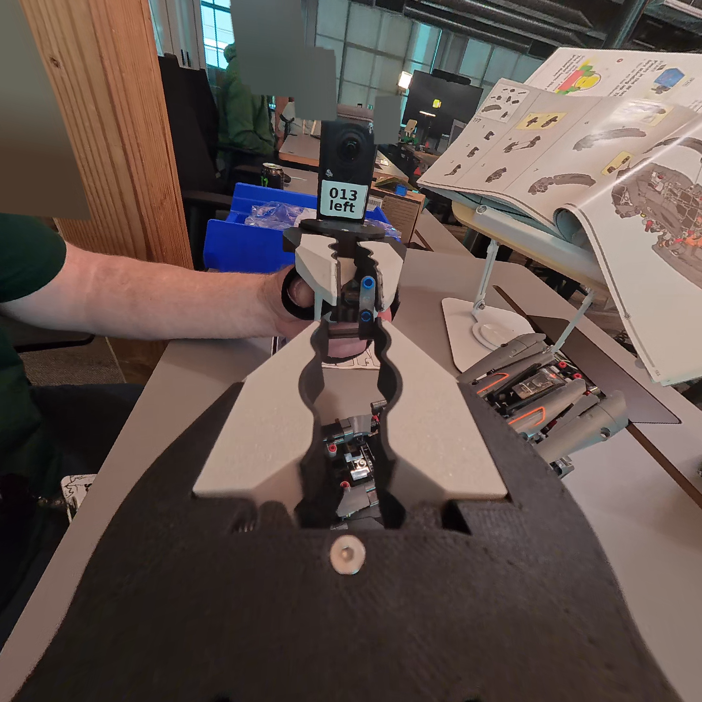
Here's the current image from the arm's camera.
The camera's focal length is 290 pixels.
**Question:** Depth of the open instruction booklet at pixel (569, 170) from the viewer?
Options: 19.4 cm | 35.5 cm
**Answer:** 35.5 cm

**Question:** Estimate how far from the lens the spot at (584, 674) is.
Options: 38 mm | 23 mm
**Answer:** 38 mm

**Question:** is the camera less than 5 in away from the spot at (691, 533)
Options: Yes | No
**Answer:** No

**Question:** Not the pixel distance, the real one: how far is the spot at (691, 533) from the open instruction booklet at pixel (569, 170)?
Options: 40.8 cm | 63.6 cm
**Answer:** 40.8 cm

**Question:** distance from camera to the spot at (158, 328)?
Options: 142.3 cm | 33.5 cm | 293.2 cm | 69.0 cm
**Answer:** 33.5 cm

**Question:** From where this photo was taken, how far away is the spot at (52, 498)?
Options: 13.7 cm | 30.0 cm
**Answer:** 30.0 cm

